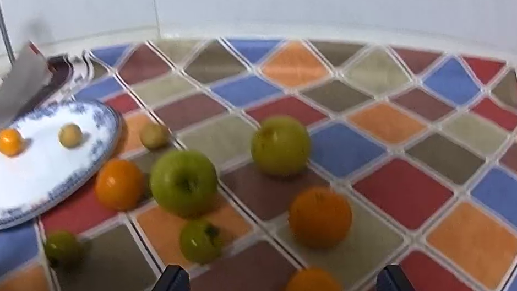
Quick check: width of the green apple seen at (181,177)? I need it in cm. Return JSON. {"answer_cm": 4.8}
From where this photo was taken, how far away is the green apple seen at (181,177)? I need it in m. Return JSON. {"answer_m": 0.224}
